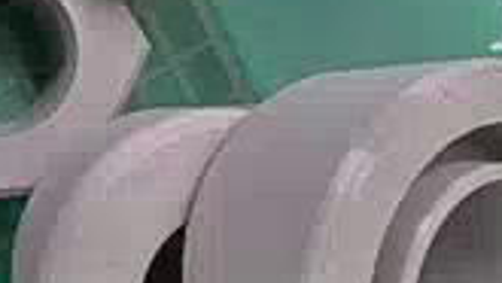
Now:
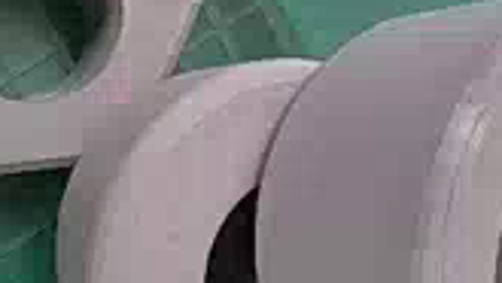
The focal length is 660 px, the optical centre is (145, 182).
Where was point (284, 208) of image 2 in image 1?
[207, 241]
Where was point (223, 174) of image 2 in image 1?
[159, 209]
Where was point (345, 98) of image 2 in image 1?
[261, 149]
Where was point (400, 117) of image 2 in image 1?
[300, 169]
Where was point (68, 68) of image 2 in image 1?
[32, 100]
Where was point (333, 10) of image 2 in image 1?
[276, 55]
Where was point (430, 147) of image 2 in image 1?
[319, 197]
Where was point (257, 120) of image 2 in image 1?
[190, 162]
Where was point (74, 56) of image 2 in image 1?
[38, 89]
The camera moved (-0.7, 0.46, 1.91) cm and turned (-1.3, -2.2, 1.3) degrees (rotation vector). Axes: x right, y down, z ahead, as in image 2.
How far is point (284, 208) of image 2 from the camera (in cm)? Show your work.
Match in image 1: (207, 241)
Lens distortion: small
Corrected for the turn = (207, 241) rotated by (1.3, 2.2, -1.3) degrees = (234, 224)
Disparity in x = 234 − 284 = -50 px
Pixels from centre = 234 − 145 = 89 px
Depth = (focal length × move right − pixels from centre × move ahead) / disparity = (660 × (-0.7) − 89 × 1.91) / (-50) = (-462 − 169.99) / (-50) = -631.99 / (-50) = 12.6 cm
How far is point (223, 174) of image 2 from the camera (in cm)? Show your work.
Match in image 1: (159, 209)
Lens distortion: small
Corrected for the turn = (159, 209) rotated by (1.3, 2.2, -1.3) degrees = (185, 193)
Disparity in x = 185 − 223 = -38 px
Pixels from centre = 185 − 145 = 40 px
Depth = (focal length × move right − pixels from centre × move ahead) / disparity = (660 × (-0.7) − 40 × 1.91) / (-38) = (-462 − 76.4) / (-38) = -538.4 / (-38) = 14.2 cm
